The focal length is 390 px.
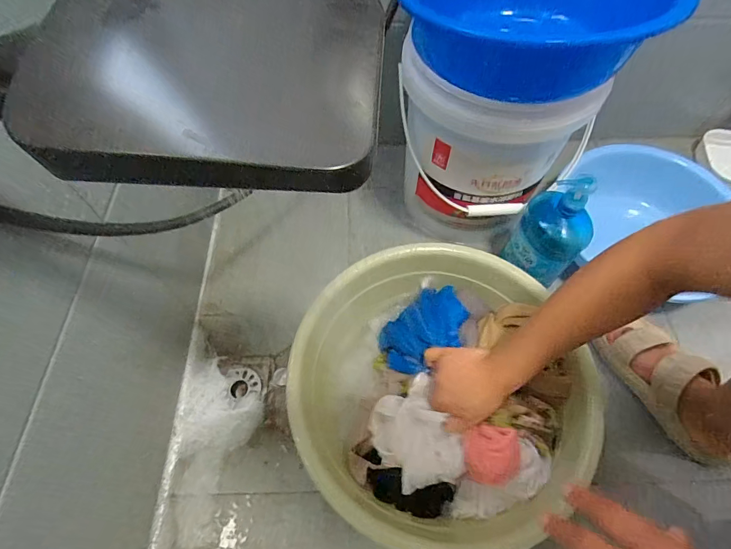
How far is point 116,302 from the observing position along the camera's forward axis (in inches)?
19.51

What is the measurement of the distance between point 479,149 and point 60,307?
21.35 inches

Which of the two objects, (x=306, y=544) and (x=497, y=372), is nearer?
(x=497, y=372)

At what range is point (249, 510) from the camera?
1.919 feet

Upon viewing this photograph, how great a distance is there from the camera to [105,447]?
47.9 centimetres

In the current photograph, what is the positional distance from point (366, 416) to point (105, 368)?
0.34m

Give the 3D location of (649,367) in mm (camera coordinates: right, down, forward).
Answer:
(451, 147, 623)

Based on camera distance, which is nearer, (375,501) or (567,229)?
(375,501)

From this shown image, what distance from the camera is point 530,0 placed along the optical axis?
1.973 feet

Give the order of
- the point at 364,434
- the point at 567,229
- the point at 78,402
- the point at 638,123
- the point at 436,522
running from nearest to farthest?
the point at 78,402, the point at 436,522, the point at 364,434, the point at 567,229, the point at 638,123

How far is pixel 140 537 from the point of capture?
534 millimetres

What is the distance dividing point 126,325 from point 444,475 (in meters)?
0.45

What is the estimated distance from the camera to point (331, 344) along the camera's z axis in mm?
643

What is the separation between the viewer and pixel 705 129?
893 millimetres

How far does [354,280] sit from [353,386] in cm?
16.2

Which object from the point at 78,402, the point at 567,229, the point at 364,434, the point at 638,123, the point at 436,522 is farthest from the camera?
the point at 638,123

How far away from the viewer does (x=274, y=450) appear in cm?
62.8

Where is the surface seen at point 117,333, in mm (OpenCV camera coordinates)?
(-315, 74, 499)

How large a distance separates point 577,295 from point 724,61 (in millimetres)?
733

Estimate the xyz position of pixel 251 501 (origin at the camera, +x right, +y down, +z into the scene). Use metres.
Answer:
(-0.171, 0.341, 0.592)

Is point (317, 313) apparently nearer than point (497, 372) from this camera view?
No

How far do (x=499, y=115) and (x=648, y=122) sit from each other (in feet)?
2.07

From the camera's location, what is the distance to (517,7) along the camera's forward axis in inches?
24.16
